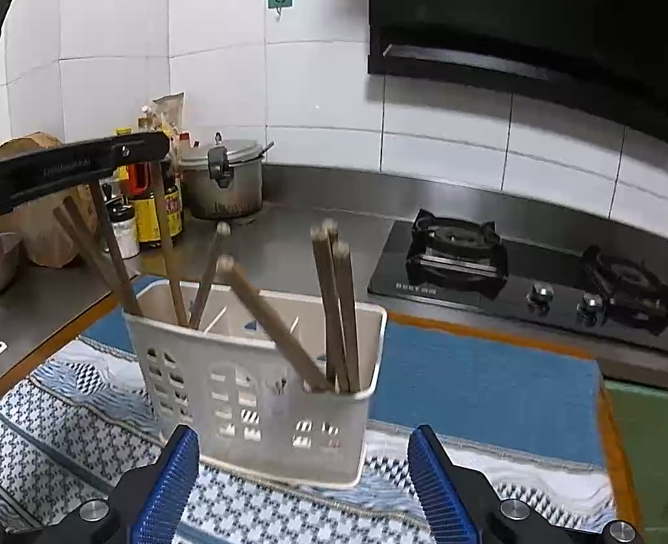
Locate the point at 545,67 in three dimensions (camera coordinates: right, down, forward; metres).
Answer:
(0.511, -0.508, 0.778)

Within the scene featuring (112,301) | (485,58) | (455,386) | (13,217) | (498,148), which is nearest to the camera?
(455,386)

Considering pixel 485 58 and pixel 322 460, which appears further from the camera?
pixel 485 58

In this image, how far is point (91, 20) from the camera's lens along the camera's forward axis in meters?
0.719

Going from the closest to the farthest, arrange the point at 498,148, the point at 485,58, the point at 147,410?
the point at 147,410
the point at 485,58
the point at 498,148

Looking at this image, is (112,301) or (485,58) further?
(485,58)

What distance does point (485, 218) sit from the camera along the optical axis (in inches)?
39.32

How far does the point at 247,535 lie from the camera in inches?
9.82

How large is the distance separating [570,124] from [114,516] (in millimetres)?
1127

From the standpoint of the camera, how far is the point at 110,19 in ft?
2.554

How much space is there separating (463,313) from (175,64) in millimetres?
1085

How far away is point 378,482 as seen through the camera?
1.000 ft

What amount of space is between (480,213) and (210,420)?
2.951 feet

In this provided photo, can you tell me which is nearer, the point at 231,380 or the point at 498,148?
the point at 231,380

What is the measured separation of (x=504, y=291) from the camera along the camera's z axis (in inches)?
27.93

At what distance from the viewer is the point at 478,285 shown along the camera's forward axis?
28.47 inches

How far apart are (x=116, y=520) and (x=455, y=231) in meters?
0.846

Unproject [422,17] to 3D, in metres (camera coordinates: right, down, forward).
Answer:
(0.217, -0.608, 0.794)

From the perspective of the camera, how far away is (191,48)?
3.375ft

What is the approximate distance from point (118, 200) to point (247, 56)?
56.3 cm

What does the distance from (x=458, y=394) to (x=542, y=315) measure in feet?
1.104

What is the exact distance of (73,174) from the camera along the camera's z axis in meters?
0.135

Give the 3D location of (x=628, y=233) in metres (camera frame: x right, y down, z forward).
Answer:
(0.810, -0.138, 0.882)
